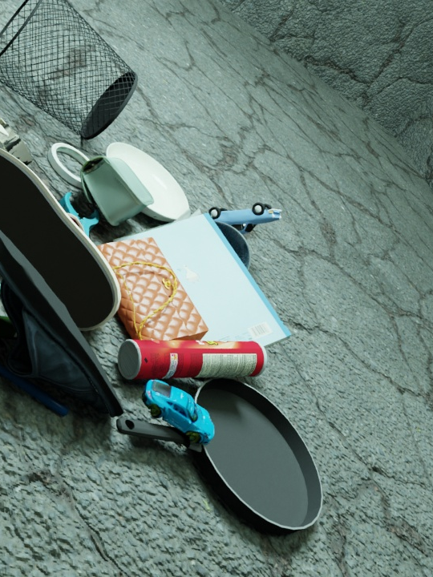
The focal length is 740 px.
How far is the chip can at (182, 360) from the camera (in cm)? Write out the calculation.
Opposite edges: (117, 359), (266, 359)
Physical size parallel to the image plane ≈ 19.8 cm
Size in the image = 266 − 117 = 149 px
Depth = focal length × physical size ÷ size in the image = 740 × 19.8 ÷ 149 = 98.3 cm
